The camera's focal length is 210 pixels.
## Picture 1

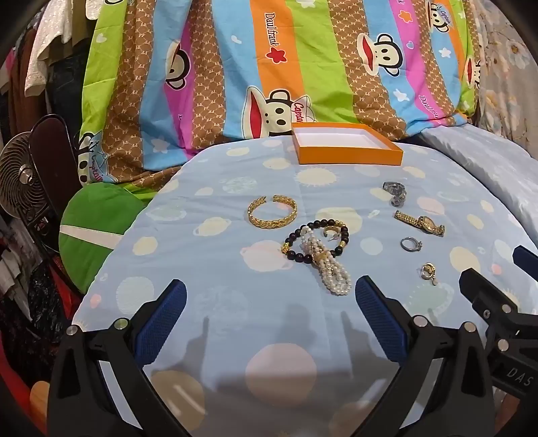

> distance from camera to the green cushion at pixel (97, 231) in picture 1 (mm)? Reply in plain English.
The depth is 354 millimeters.
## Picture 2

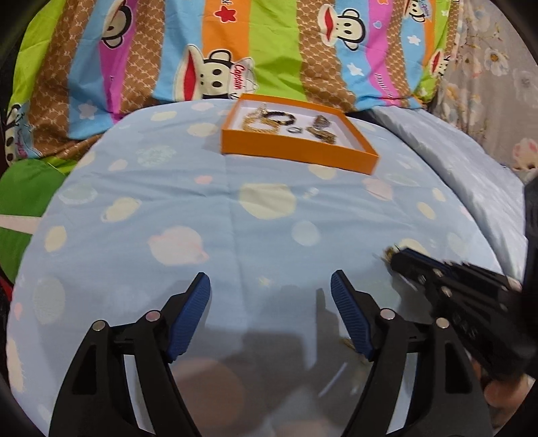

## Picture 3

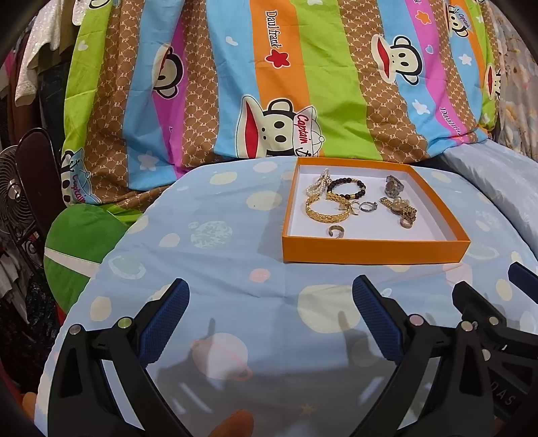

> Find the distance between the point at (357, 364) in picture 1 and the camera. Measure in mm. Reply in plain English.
It's roughly 105 millimeters from the lens.
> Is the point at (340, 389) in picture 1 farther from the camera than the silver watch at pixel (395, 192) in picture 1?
No.
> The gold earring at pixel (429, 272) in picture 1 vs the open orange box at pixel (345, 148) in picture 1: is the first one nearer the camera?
Yes.
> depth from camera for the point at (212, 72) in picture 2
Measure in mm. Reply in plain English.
Depth: 400 millimeters.
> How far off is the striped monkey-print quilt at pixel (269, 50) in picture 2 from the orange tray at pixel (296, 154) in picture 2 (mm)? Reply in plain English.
Around 418 millimeters.
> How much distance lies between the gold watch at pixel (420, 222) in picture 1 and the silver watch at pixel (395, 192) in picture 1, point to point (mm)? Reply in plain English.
Best guess: 71 millimeters.
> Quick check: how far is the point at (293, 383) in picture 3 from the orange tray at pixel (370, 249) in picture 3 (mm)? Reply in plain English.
129 millimeters or so.
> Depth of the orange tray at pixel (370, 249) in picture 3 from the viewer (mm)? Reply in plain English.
The camera is 169 millimeters from the orange tray at pixel (370, 249) in picture 3.
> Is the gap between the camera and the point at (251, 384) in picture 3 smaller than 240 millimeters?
Yes.
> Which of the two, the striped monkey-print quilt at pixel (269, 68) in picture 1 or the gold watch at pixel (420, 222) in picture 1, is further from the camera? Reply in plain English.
The striped monkey-print quilt is deeper.
